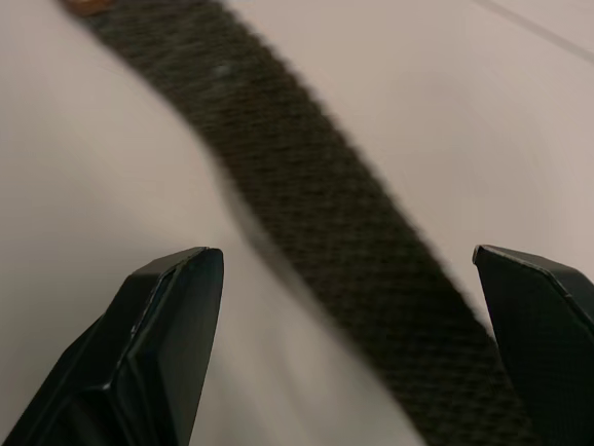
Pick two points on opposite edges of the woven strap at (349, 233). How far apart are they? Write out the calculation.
Real size ≈ 3.0 cm
Endpoints: (299, 274), (390, 201)
Size in pixels = √((390 - 299)² + (274 - 201)²) = 117 px
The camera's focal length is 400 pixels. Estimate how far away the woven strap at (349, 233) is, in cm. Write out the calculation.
Distance = focal length × real size / size in pixels = 400 × 3.0 / 117 = 10.3 cm
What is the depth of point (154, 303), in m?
0.064
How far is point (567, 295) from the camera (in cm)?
6.6
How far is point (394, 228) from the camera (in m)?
0.105
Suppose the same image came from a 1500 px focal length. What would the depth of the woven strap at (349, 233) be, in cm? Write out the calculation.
Distance = focal length × real size / size in pixels = 1500 × 3.0 / 117 = 38.5 cm
